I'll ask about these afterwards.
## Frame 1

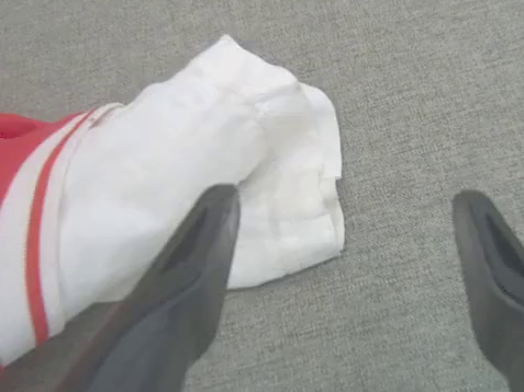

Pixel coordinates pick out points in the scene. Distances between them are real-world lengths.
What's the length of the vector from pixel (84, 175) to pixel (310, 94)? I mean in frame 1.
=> 7.8 centimetres
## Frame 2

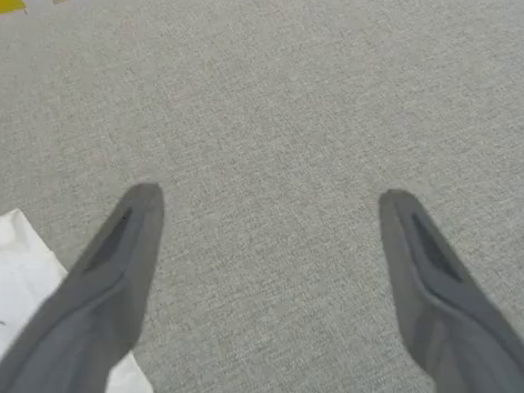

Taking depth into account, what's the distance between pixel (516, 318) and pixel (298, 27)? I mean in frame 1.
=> 16.3 centimetres
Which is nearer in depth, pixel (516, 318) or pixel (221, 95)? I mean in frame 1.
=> pixel (516, 318)
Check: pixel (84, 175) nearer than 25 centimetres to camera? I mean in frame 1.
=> yes
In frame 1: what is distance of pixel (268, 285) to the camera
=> 17.9 centimetres
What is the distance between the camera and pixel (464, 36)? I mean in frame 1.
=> 19.5 centimetres
